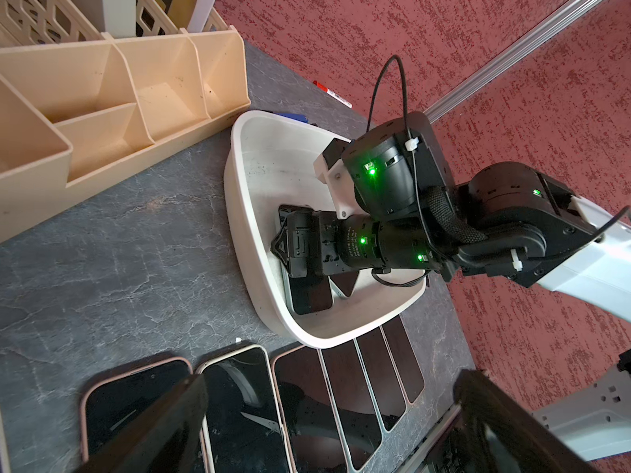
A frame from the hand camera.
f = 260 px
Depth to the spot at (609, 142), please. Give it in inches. 21.8
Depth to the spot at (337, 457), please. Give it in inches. 12.3
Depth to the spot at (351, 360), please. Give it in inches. 15.0
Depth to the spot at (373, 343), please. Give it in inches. 16.7
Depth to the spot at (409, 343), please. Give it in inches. 19.4
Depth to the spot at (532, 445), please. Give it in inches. 2.3
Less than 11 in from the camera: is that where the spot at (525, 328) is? no
